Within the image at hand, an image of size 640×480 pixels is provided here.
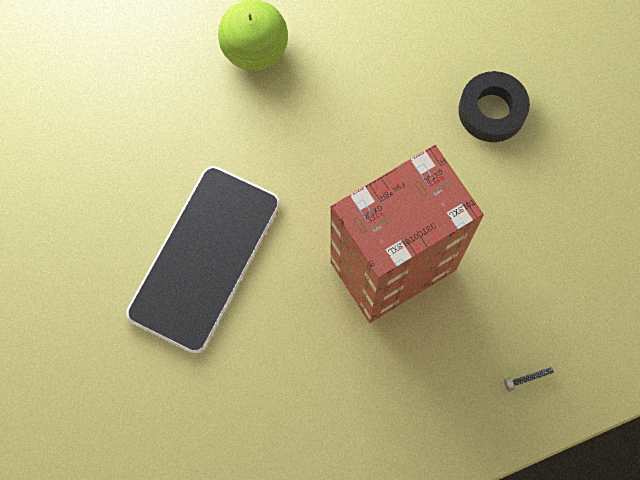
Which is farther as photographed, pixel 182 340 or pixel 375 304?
pixel 182 340

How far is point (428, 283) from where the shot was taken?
0.842 m

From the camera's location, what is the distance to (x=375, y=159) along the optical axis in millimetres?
895

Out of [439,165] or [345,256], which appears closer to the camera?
[439,165]

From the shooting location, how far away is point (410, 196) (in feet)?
2.338

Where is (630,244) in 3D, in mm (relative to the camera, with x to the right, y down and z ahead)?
(274, 4, 871)

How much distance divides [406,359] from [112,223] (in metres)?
0.287

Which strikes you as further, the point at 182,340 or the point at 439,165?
the point at 182,340

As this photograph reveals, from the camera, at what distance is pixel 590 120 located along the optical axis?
904mm

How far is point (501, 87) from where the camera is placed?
35.15 inches

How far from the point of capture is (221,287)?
0.855 m

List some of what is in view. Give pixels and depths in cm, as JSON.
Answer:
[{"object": "bolt", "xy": [524, 379], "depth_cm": 83.1}, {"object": "phone", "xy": [203, 260], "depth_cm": 86.2}]

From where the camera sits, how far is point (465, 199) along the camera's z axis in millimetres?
711

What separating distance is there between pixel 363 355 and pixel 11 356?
0.993 feet

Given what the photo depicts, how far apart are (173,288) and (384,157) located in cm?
22.3

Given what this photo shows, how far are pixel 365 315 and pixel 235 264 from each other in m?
0.122

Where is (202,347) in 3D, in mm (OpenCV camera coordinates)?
(-100, 92, 841)

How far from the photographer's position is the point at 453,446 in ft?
2.705
